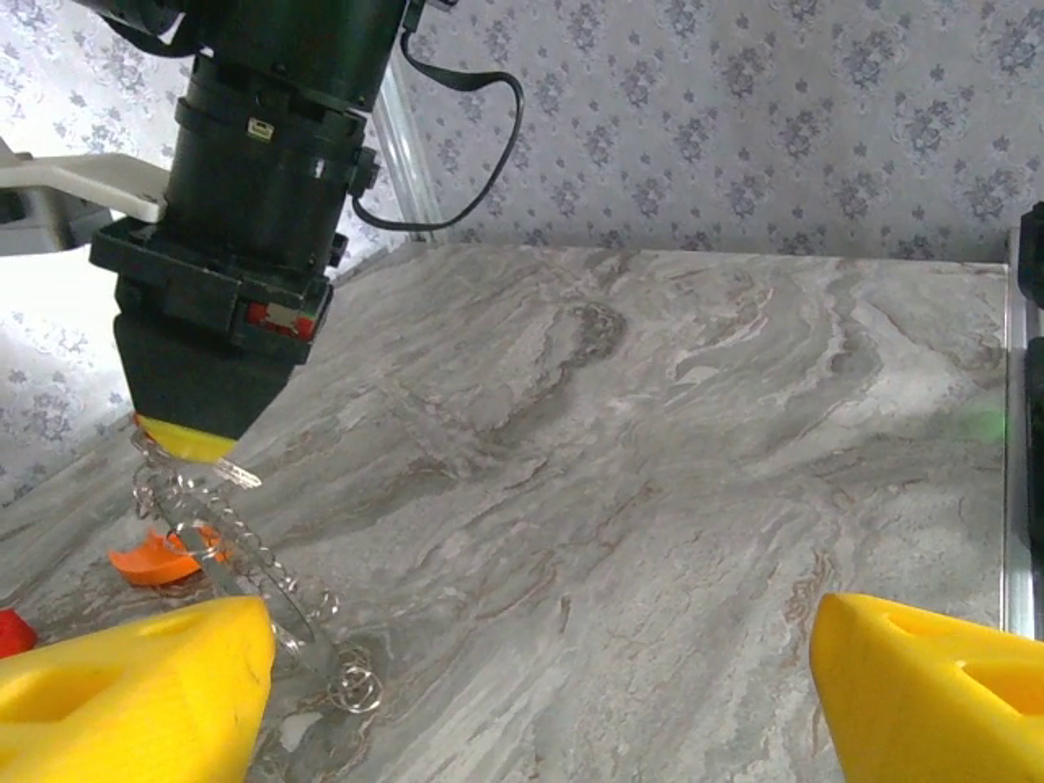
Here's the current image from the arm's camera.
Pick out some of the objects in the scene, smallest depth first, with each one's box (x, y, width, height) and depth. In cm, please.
- red object: [246, 303, 69, 38]; 20.6 cm
- orange plastic object: [109, 527, 110, 59]; 42.2 cm

